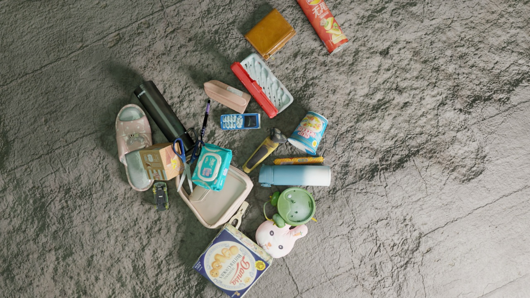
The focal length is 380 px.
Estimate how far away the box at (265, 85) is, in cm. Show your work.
Edge pixels: (243, 60), (284, 110)
Physical size across the line of sight ≈ 19.5 cm
Apparent size = √((284 - 243)² + (110 - 60)²) = 65 px
Depth = focal length × physical size / apparent size = 380 × 19.5 / 65 = 114.0 cm
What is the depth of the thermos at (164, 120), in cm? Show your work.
Edge pixels: (140, 84), (188, 151)
Physical size across the line of sight ≈ 25.4 cm
Apparent size = √((188 - 140)² + (151 - 84)²) = 82 px
Depth = focal length × physical size / apparent size = 380 × 25.4 / 82 = 117.7 cm
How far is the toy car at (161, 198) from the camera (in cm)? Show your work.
Edge pixels: (159, 181), (162, 211)
Physical size across the line of sight ≈ 9.2 cm
Apparent size = √((162 - 159)² + (211 - 181)²) = 30 px
Depth = focal length × physical size / apparent size = 380 × 9.2 / 30 = 116.5 cm
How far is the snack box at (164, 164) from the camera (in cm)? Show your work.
Edge pixels: (153, 144), (169, 180)
Physical size across the line of sight ≈ 11.6 cm
Apparent size = √((169 - 153)² + (180 - 144)²) = 39 px
Depth = focal length × physical size / apparent size = 380 × 11.6 / 39 = 113.0 cm
